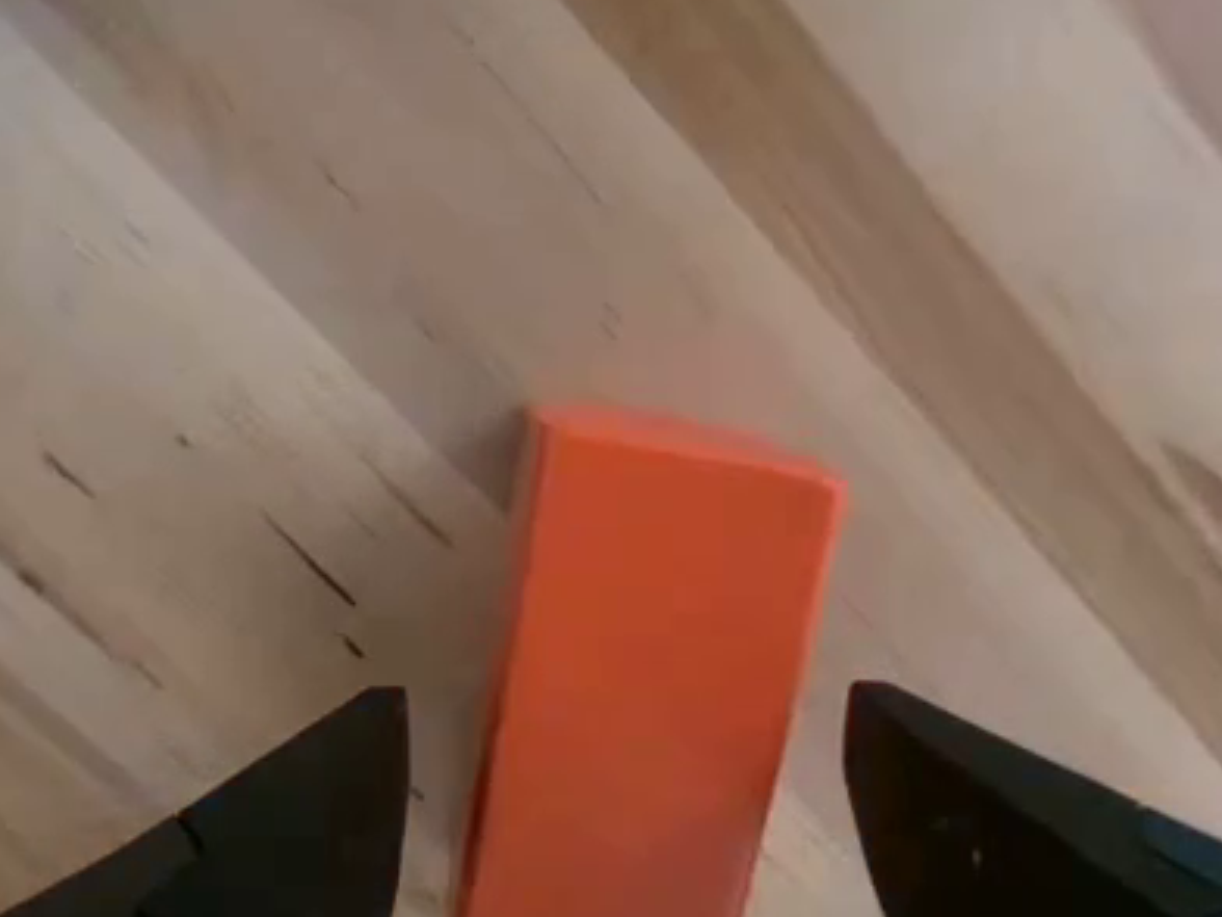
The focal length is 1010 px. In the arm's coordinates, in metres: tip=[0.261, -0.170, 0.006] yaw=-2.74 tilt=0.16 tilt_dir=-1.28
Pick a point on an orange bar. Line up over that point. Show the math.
Orange bar: at (640, 712)
Spot straight below the gripper: (640, 723)
Error right in the image ≈ -0.002 m
Error up in the image ≈ 0.006 m
Image right, in the arm's axes = (cos(yaw), sin(yaw)) = (cos(-2.74), sin(-2.74)) = (-0.920, -0.391)
Image up, in the arm's axes = (-sin(yaw), cos(yaw)) = (0.391, -0.920)
Move = error right * image right + error up * image up = -0.002 * (-0.920, -0.391) + 0.006 * (0.391, -0.920) = (0.004, -0.005) m
New position = tip + move = (0.261, -0.170) + (0.004, -0.005) = (0.265, -0.175) m
Distance to move = sqrt(0.004^2 + (-0.005)^2) = 0.006 m
Lined up before moving (within 0.02 m)? 0.006 < 0.02, so yes
